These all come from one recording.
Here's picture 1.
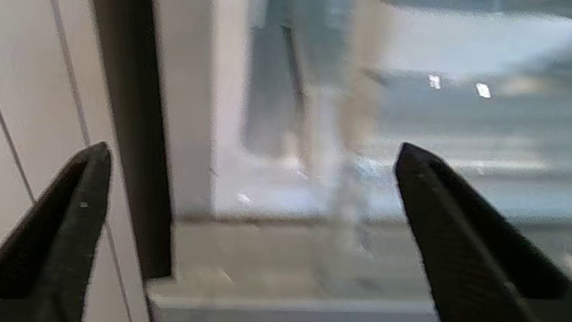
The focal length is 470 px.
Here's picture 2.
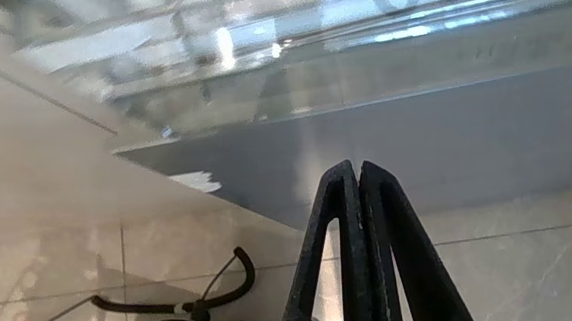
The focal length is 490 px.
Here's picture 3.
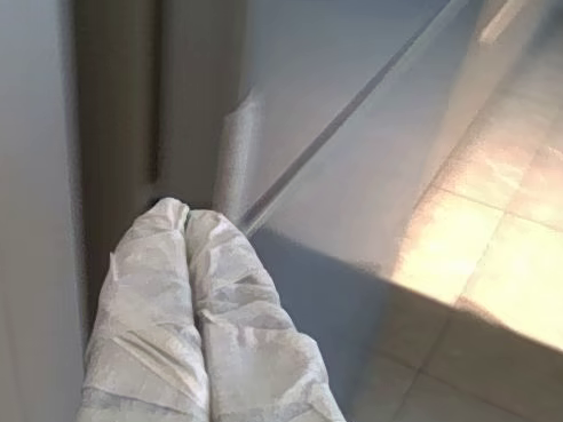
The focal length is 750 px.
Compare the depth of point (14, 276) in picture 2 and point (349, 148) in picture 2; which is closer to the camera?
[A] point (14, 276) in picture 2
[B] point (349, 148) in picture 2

[B]

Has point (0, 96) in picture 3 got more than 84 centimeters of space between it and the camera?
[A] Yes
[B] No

[B]

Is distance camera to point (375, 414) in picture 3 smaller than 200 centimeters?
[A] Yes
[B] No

[A]

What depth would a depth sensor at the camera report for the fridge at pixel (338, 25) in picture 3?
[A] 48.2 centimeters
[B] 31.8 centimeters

[A]

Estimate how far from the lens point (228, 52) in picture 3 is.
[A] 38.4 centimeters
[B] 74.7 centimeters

[A]

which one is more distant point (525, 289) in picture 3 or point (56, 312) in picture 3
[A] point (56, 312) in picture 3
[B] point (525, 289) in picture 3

[B]

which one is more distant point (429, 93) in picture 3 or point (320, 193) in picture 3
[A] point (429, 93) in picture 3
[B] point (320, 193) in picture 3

[A]

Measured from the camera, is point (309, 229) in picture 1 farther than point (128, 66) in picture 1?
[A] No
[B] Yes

[B]

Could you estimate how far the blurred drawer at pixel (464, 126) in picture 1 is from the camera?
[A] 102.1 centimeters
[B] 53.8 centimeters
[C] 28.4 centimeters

[C]

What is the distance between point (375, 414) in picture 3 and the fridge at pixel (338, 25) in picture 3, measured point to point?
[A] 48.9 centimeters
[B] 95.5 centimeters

[B]

